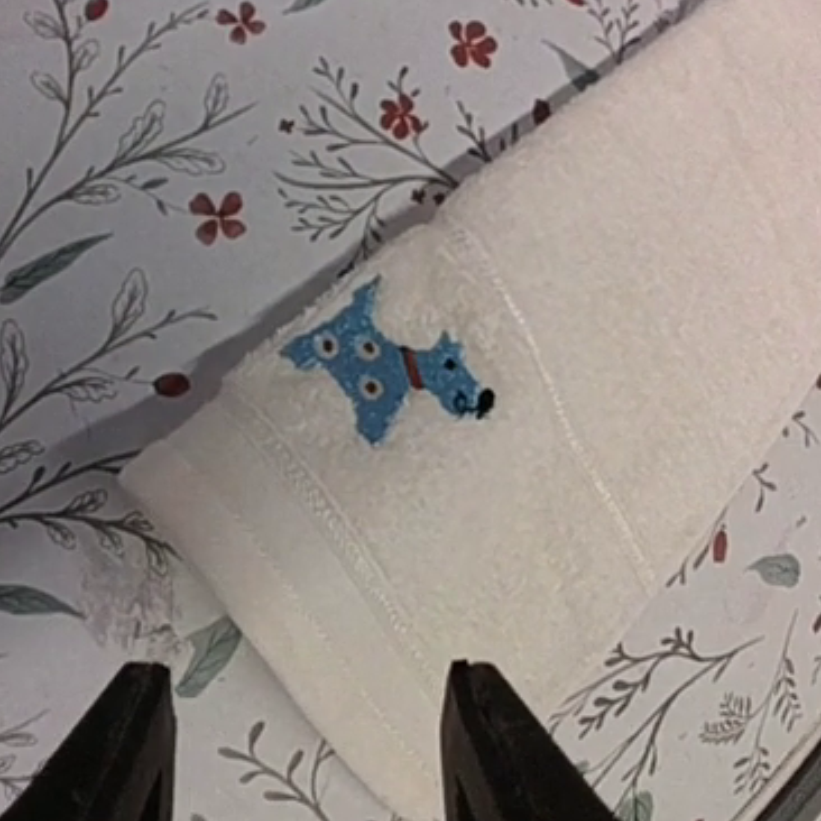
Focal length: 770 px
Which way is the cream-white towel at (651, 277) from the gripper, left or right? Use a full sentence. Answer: In this image, the cream-white towel at (651, 277) sits on the gripper's right.
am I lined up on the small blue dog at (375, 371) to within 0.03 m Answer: yes
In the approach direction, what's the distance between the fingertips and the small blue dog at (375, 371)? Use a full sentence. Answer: Along the gripper's pointing direction, the small blue dog at (375, 371) lies ahead of the fingertips by 9.7 cm.
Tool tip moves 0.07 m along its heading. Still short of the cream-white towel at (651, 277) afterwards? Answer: yes
